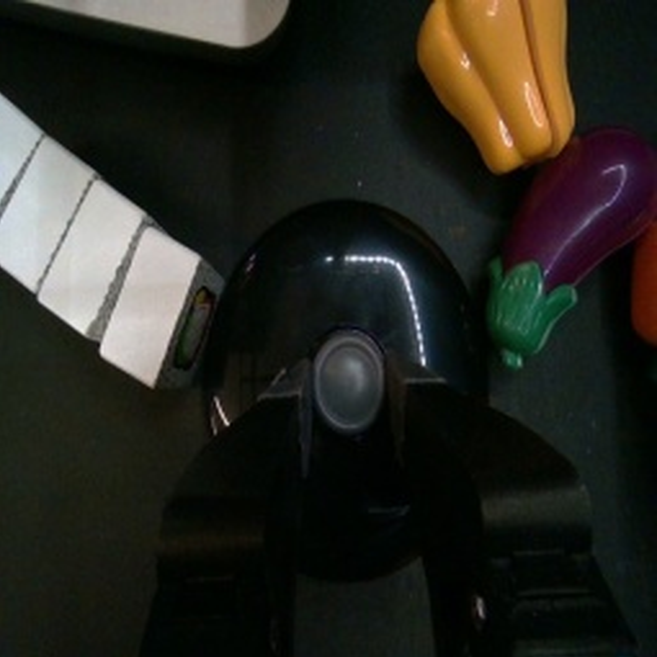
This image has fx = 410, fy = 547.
real distance the grey knob at (346,385) to the yellow pepper at (501,81) = 0.10 m
depth reading for the grey knob at (346,385) = 0.14 m
deeper of the black pot lid at (346,297) and the spot at (325,45) = the spot at (325,45)
measured depth of the yellow pepper at (501,81) = 0.14 m
sensor-to-spot at (256,94) distance = 0.18 m
measured depth of the purple eggplant at (578,220) = 0.14 m
distance camera to the spot at (395,557) = 0.15 m
the spot at (279,295) distance to camera = 0.16 m
